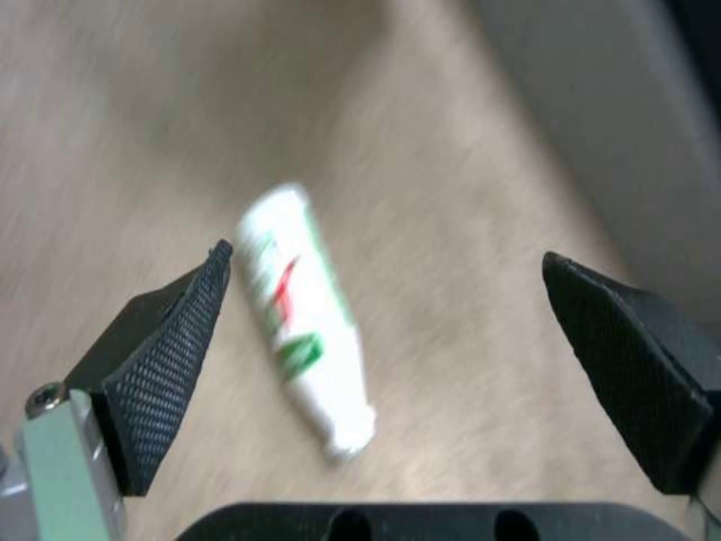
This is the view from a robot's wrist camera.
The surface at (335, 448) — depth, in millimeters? Looks like 288 mm.
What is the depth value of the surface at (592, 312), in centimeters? The surface at (592, 312) sits about 9.6 cm away.
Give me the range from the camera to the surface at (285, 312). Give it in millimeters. Roughly 266 mm.
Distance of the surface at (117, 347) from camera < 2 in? No.
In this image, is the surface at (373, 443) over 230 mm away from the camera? Yes.
